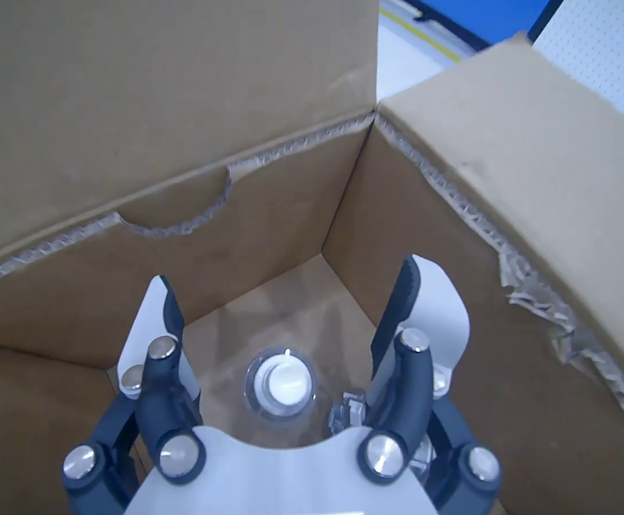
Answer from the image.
**Question:** Estimate the camera's range to the surface at (292,100). Use centimeters.
**Answer:** 12 cm

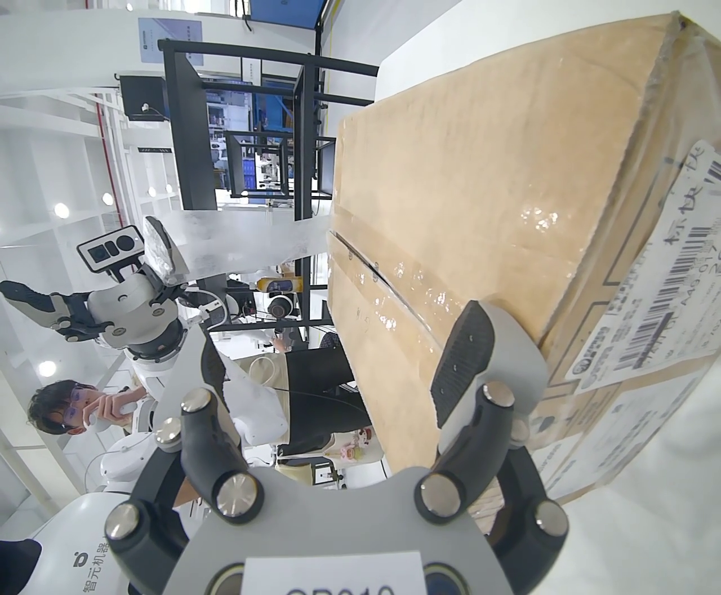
**Question:** Estimate the camera's range to the box seen at (477,168). Use centimeters.
**Answer:** 10 cm

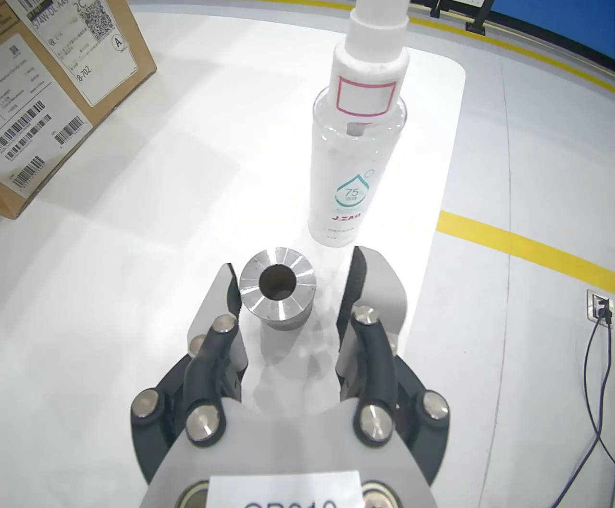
**Question:** Estimate the camera's range to the surface at (174,197). Use centimeters.
**Answer:** 20 cm

